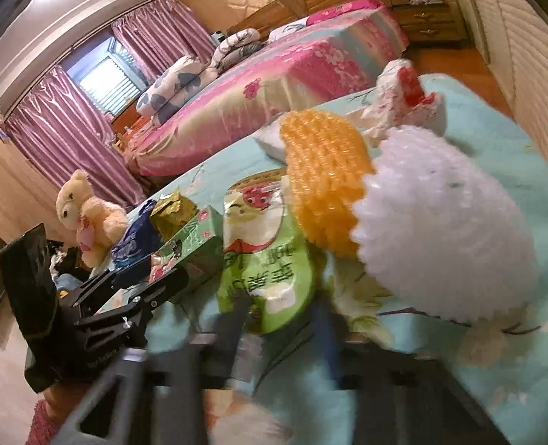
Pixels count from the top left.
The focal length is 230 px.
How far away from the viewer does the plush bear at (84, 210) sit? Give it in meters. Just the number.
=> 0.346
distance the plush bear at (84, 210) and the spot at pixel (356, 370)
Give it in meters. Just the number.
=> 0.497
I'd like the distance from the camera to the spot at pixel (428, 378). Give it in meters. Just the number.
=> 0.048
